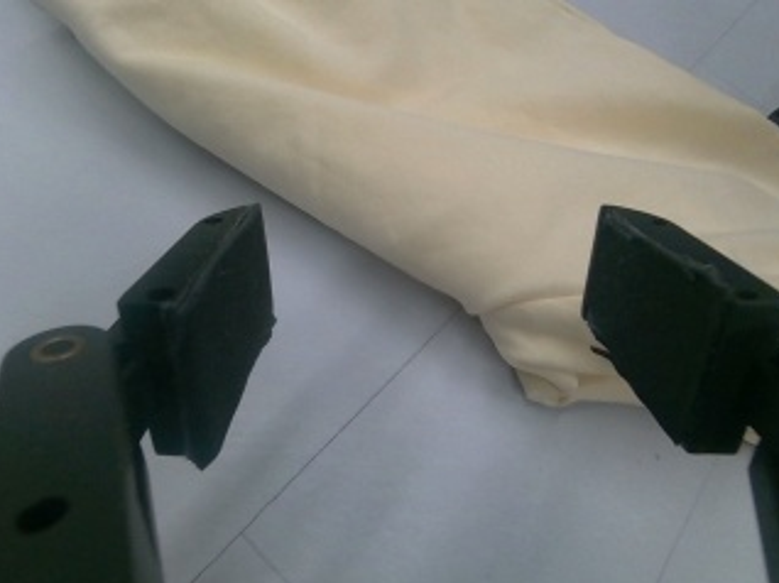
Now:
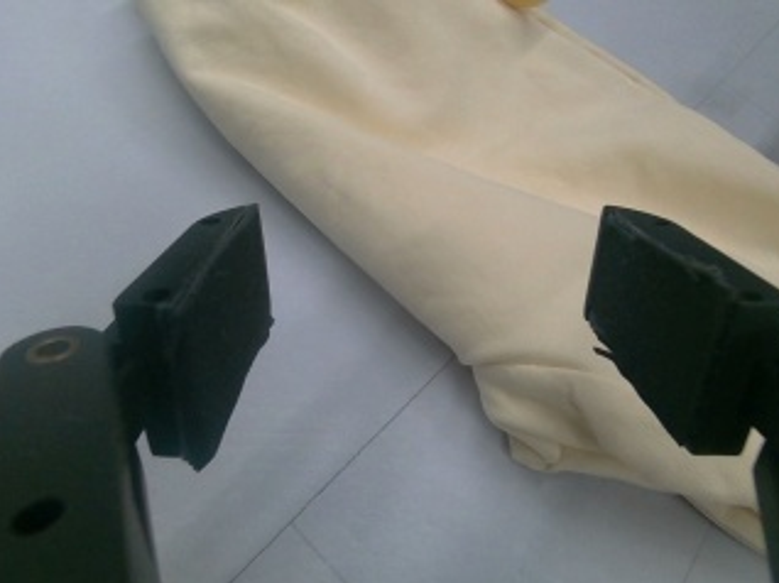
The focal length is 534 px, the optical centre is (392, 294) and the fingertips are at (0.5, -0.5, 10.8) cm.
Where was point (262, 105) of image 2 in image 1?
[212, 80]
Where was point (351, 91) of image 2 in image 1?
[298, 55]
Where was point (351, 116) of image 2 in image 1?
[305, 80]
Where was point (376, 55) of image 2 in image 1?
[313, 14]
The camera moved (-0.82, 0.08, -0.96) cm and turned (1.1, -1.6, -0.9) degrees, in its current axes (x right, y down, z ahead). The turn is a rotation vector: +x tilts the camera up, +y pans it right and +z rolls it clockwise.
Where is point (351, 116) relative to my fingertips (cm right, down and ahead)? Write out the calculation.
Same point in image 1: (305, 80)
Lens distortion: small
Corrected for the turn = (305, 80) rotated by (-1.1, 1.6, 0.9) degrees = (324, 91)
Shift in x = 324 - 351 = -27 px
Pixels from centre = 324 - 392 = -68 px
Depth = (focal length * move right - pixels from centre * move ahead) / shift = (534 * (-0.82) - (-68) * (-0.96)) / (-27) = (-437.88 - 65.28) / (-27) = -503.16 / (-27) = 18.6 cm
Right of the camera = (x - centre x) * depth / focal length = (351 - 392) * 18.6 / 534 = -1.4 cm
Down from the camera = (y - centre y) * depth / focal length = (116 - 294) * 18.6 / 534 = -6.2 cm
From the fingertips = (right, down, depth) - fingertips = (-1.4, -6.2, 18.6) - (0.5, -0.5, 10.8) = (-1.9, -5.7, 7.8) cm
Between the fingers? no
